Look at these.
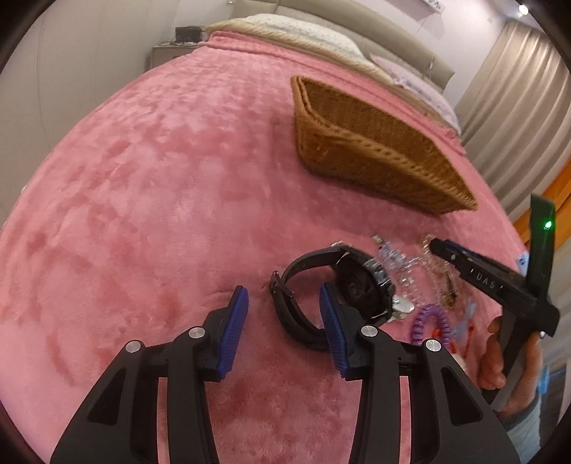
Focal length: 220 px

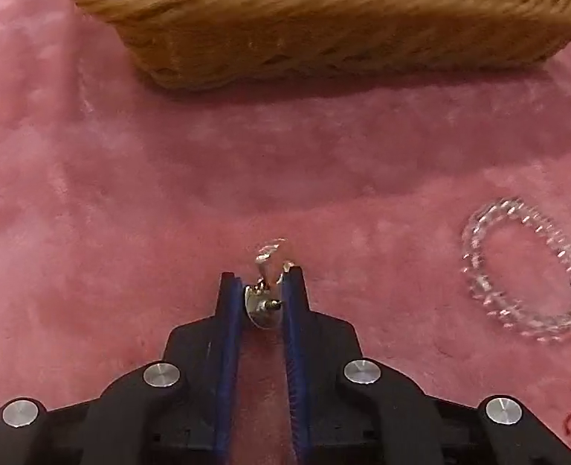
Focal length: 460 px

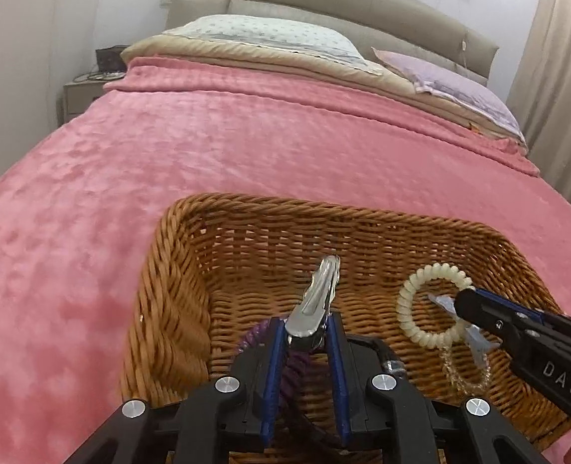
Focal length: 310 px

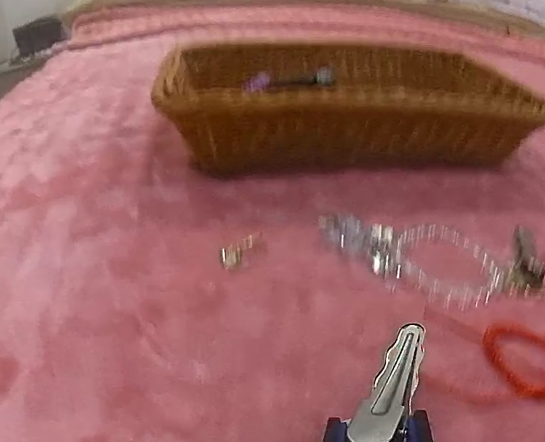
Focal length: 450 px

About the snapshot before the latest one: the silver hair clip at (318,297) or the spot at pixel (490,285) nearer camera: The silver hair clip at (318,297).
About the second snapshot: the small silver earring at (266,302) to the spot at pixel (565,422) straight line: 10.5 cm.
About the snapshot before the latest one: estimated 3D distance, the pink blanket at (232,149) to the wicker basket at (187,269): 28.3 cm.
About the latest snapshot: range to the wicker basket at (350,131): 27.5 cm.
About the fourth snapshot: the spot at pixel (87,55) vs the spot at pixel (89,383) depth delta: 61.8 cm.
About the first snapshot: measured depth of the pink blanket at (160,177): 15.0 cm.
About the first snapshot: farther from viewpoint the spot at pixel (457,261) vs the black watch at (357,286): The spot at pixel (457,261).
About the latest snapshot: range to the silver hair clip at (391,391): 11.7 cm.
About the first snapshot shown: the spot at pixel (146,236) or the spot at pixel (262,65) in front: The spot at pixel (146,236).
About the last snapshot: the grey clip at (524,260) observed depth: 21.3 cm.
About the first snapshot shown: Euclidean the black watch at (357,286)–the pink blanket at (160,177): 16.3 cm.
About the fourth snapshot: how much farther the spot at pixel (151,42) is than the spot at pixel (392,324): 63.3 cm.
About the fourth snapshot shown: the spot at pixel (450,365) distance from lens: 15.4 cm.
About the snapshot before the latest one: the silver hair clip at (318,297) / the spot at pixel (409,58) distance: 136.8 cm.
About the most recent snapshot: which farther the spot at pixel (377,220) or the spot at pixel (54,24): The spot at pixel (54,24).
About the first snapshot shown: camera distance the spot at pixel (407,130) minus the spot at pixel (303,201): 12.6 cm.
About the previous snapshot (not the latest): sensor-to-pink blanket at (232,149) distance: 41.8 cm.
